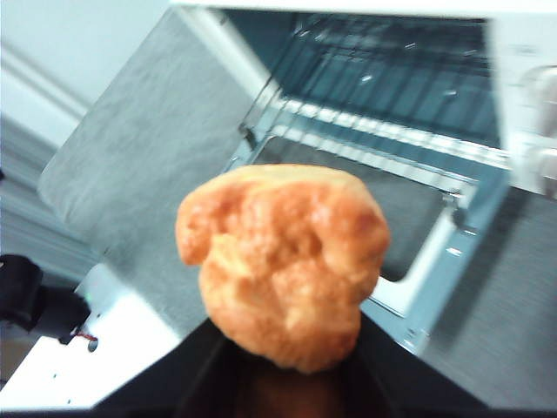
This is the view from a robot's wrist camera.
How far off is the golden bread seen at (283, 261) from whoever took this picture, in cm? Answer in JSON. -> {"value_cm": 8.0}
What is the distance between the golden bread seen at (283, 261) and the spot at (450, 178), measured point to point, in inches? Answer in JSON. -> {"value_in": 12.3}
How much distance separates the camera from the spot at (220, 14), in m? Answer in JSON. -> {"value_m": 0.372}
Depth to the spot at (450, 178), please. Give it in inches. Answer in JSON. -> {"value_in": 13.9}
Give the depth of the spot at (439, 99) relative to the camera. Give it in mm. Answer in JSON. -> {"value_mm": 396}
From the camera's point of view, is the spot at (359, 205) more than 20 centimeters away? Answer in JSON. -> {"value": false}
